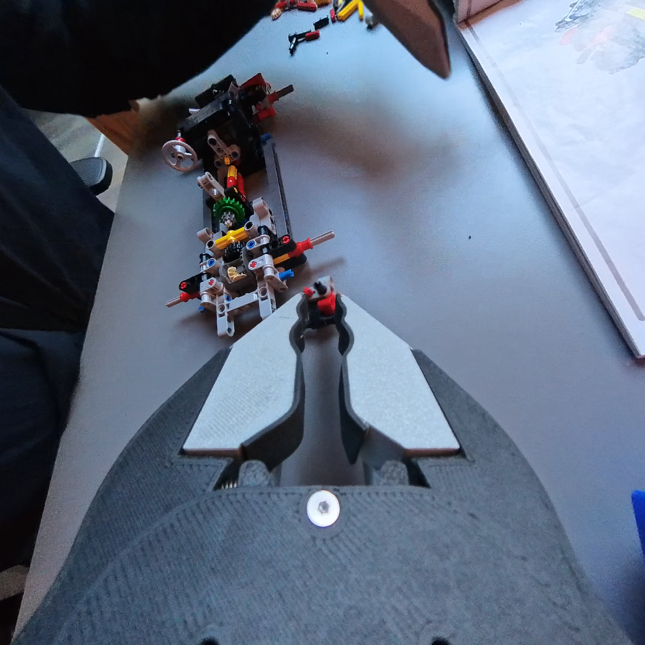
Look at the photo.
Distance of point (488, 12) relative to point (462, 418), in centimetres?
29.2 cm
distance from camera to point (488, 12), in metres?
0.197 m
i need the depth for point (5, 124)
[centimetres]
23.1 cm
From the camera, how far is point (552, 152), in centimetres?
14.7 cm
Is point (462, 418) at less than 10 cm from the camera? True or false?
True
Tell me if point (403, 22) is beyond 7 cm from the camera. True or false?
True
